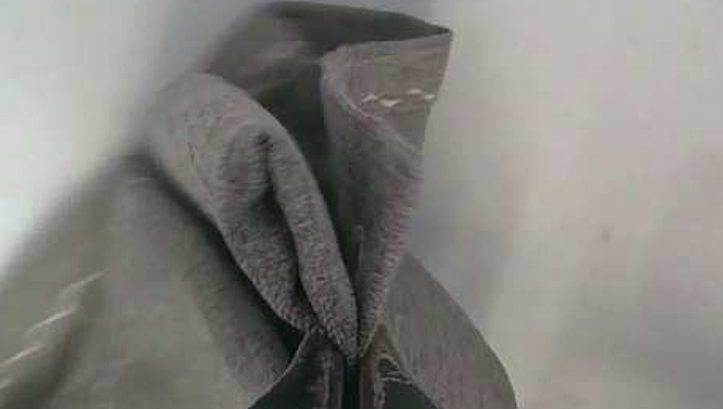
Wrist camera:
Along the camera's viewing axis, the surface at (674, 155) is 27.1 cm out.
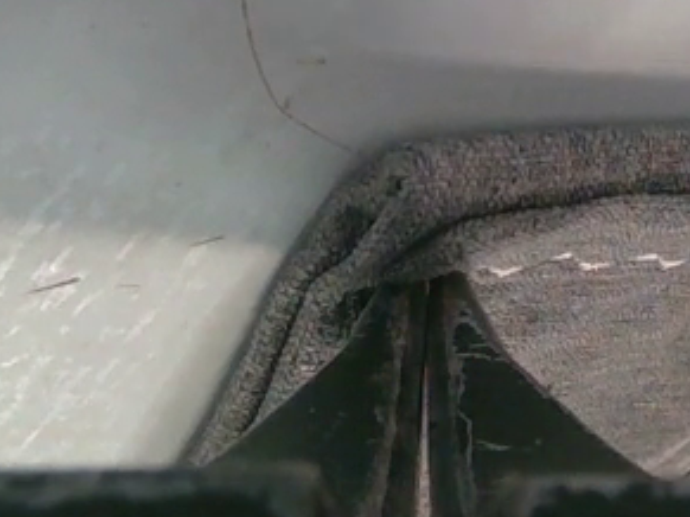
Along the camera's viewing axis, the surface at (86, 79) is 9.6 cm out.
